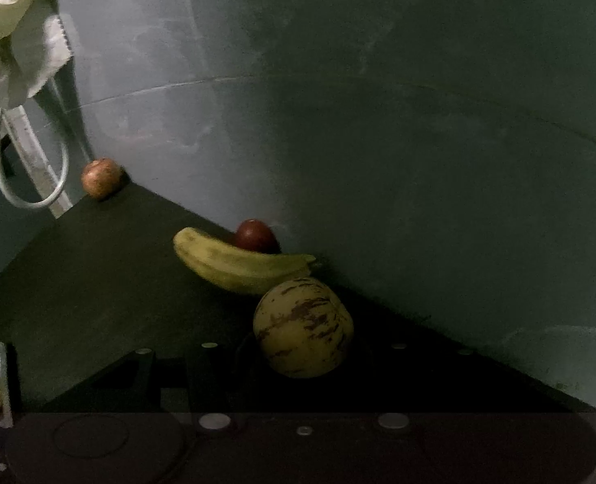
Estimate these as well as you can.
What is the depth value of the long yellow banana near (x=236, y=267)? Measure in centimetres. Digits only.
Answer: 20.5
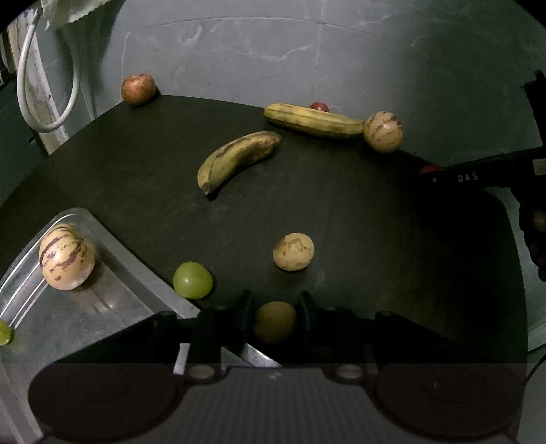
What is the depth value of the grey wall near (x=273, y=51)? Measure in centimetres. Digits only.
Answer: 27.7
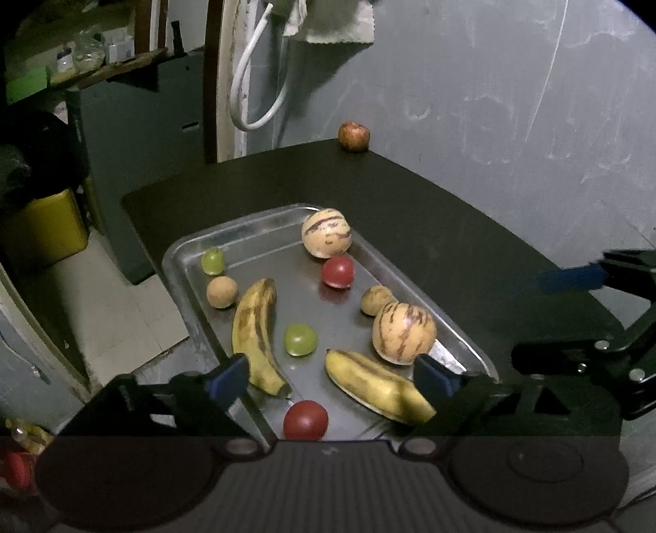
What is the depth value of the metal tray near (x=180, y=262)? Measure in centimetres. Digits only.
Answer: 28.6
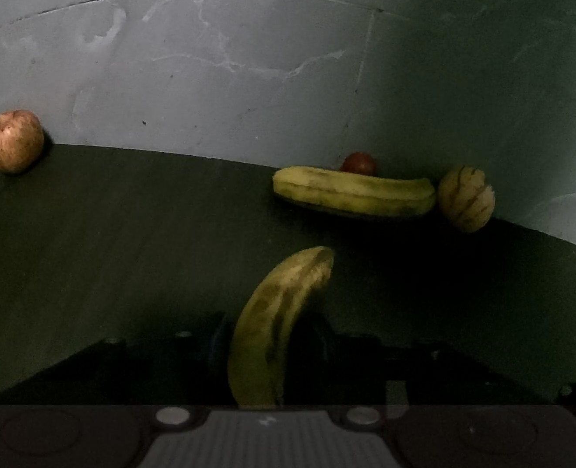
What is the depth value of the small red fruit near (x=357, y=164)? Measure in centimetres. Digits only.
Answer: 24.5
